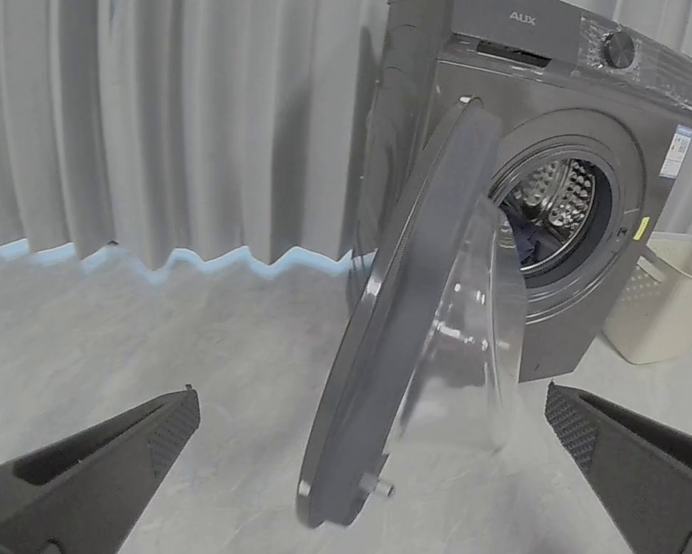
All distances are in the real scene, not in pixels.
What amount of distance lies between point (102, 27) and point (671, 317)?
68.60 inches

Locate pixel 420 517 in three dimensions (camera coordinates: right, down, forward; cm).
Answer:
(13.2, 45.7, 64.0)

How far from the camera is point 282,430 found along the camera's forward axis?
76.3cm

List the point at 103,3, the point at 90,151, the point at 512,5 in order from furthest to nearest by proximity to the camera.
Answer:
the point at 90,151 > the point at 103,3 > the point at 512,5

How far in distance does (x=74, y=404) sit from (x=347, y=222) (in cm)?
87.2

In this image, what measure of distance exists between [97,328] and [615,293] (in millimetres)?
1290

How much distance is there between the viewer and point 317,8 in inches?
31.16

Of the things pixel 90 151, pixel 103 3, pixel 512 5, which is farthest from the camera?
pixel 90 151

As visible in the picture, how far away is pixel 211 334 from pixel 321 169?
553 millimetres

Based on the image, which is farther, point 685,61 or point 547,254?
point 547,254

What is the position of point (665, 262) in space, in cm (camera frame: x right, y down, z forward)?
(87.4, -0.3, 81.8)

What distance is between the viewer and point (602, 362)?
0.984 meters

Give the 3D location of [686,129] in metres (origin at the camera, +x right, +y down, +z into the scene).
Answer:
(0.667, -0.258, 0.511)

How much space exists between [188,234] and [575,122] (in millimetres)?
1093

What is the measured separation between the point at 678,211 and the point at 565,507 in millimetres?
1545

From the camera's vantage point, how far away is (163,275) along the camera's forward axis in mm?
1099

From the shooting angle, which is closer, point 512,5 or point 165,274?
point 512,5

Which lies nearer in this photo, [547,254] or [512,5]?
[512,5]

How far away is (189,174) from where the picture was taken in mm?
1001

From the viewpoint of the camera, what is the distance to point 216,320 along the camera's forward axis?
991 mm

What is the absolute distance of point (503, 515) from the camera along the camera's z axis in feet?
2.110

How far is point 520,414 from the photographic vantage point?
84.3 centimetres

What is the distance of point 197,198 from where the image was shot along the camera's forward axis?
1.032 metres
